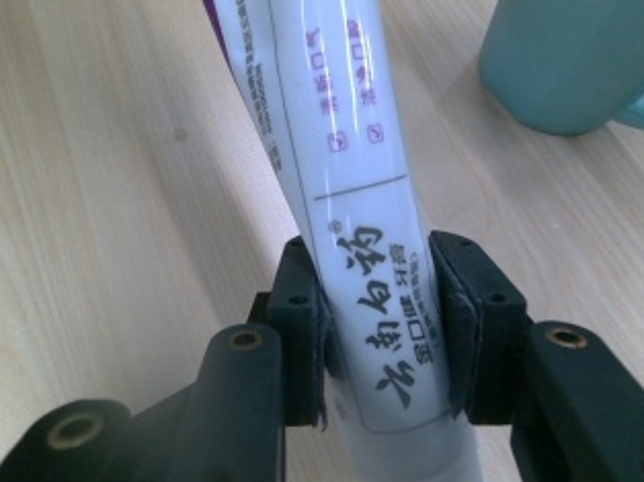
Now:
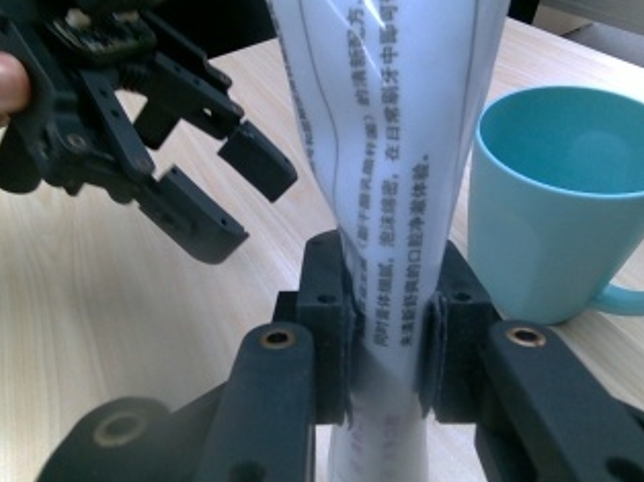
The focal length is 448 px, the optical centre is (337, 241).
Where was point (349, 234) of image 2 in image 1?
moved
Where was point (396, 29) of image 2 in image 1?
moved
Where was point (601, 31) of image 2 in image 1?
out of view
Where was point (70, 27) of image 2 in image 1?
out of view
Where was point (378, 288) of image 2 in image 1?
moved
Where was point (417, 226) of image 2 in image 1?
moved
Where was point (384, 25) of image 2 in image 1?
out of view
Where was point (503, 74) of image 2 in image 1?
out of view
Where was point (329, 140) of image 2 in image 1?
moved
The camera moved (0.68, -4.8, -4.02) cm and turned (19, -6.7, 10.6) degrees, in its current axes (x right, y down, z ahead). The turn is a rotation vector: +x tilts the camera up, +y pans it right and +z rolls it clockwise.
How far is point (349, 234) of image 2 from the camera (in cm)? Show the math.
In image 1: it moved, so can't triangulate
Estimated depth: about 7.6 cm
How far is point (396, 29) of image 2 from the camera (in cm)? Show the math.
In image 1: it moved, so can't triangulate
Estimated depth: about 5.4 cm
